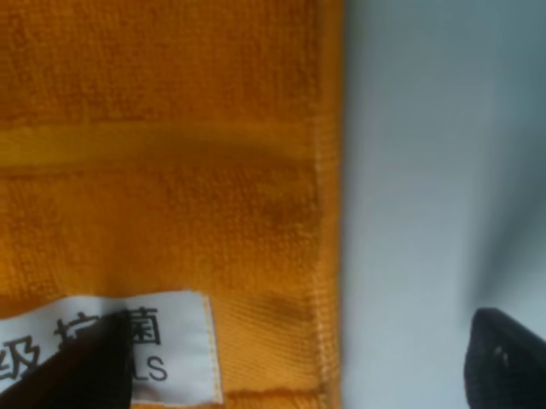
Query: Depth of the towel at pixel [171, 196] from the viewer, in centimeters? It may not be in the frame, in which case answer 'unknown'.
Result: 11.5 centimetres
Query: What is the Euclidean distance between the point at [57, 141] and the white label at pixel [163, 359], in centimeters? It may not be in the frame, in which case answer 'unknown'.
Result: 5.7 centimetres
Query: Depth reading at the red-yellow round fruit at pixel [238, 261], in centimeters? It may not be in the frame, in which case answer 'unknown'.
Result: unknown
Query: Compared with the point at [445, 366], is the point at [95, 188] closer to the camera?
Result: Yes
